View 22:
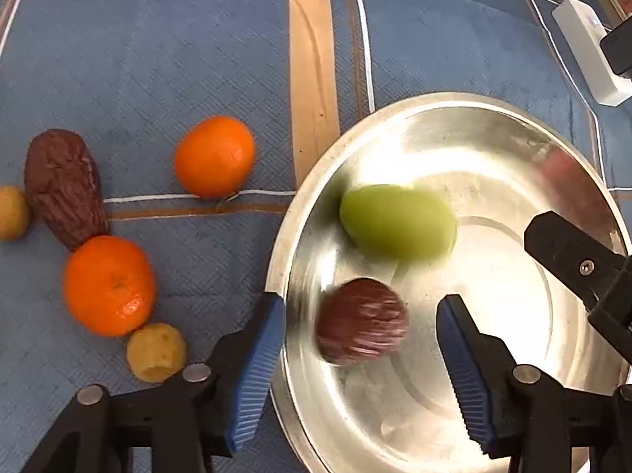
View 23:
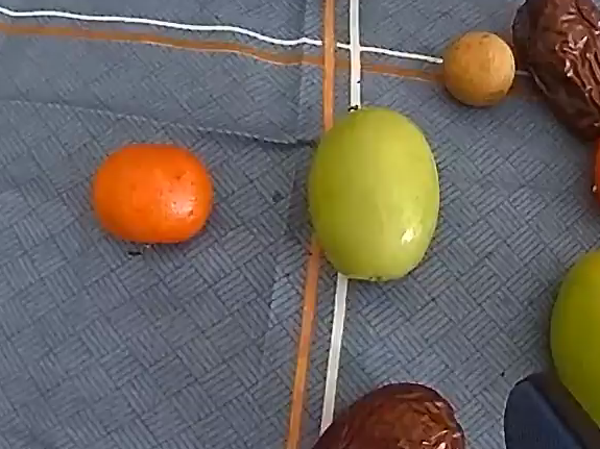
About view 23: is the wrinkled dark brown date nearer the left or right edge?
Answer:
Right
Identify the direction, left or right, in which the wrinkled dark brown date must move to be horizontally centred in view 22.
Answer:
Right
